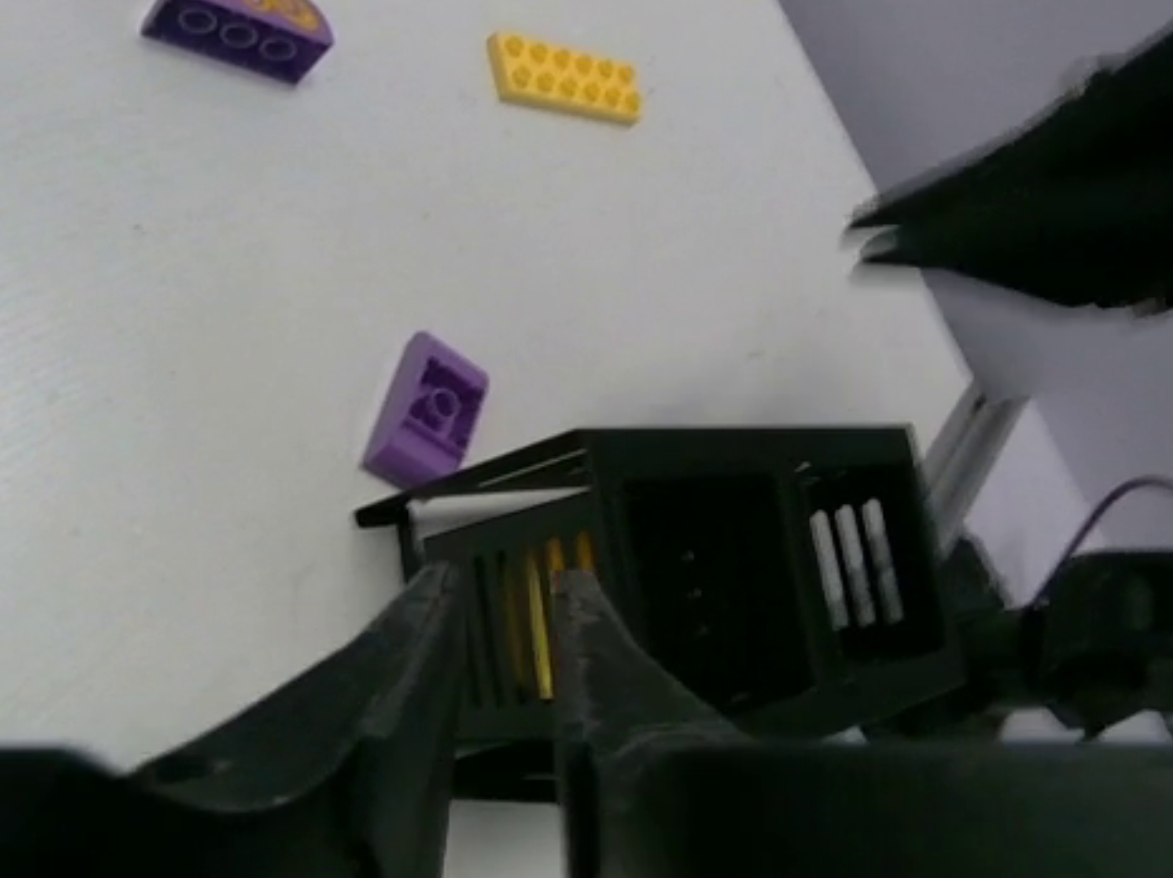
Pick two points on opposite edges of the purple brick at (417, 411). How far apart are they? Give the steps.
True size: about 3.6 cm
Edge pixels: (387, 400), (472, 433)
Apparent size = sqrt((472 - 387)^2 + (433 - 400)^2) = 91 px
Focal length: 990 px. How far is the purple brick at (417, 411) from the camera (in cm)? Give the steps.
Depth = focal length * true size / apparent size = 990 * 3.6 / 91 = 39.2 cm
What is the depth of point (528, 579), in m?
0.32
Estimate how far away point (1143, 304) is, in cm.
27.6
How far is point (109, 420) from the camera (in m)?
0.33
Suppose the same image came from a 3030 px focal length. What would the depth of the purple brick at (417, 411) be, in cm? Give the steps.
Depth = focal length * true size / apparent size = 3030 * 3.6 / 91 = 119.9 cm
